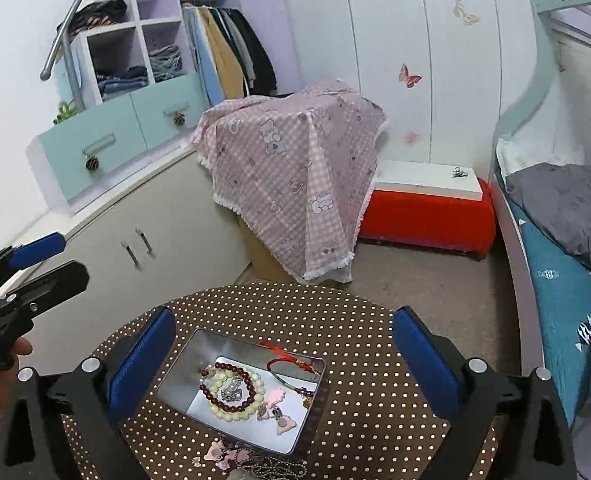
Prompt: Which is the far one, point (263,424) or point (295,269)?
Response: point (295,269)

Prompt: I'd like the distance from the camera to point (293,4). [millimeters] No need to be exact.
Response: approx. 1068 mm

Prompt: So how far away from us is point (362,83) in this picture? [millimeters] No need to be exact.
Response: approx. 1256 mm

Prompt: Which is closest to the camera between point (266,47) and point (454,82)?
Response: point (454,82)

Prompt: What's the z-distance of point (415,141) from the camera? [millimeters] No need to be exact.
Response: approx. 1335 mm

Prompt: Taking depth into account, what's the distance between point (295,269) and point (362,83)? [millimeters] No need to be exact.
Response: approx. 1033 mm

Prompt: What distance is there between point (293,4) and point (454,82)? [millimeters] No need to be exact.
Response: approx. 952 mm

